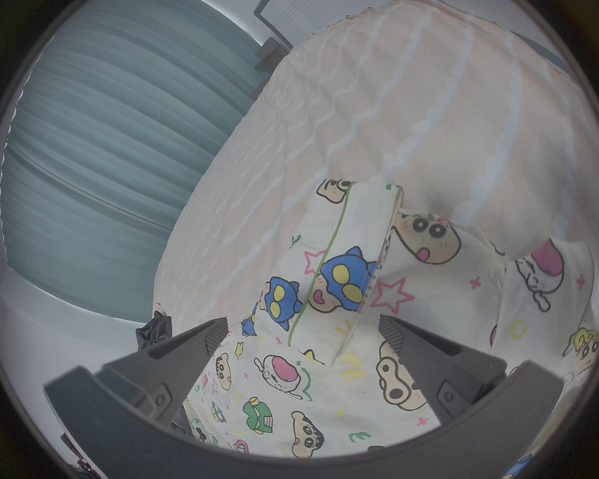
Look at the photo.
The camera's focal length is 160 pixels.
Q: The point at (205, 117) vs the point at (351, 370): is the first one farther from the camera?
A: yes
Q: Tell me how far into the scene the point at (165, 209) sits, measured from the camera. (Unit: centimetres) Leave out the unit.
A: 113.5
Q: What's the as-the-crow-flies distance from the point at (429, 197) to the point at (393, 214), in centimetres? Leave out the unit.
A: 4.2
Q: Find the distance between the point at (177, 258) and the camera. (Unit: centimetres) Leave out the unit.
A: 60.0
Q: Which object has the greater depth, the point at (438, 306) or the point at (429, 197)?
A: point at (429, 197)
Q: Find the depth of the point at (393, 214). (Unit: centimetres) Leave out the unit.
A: 10.2
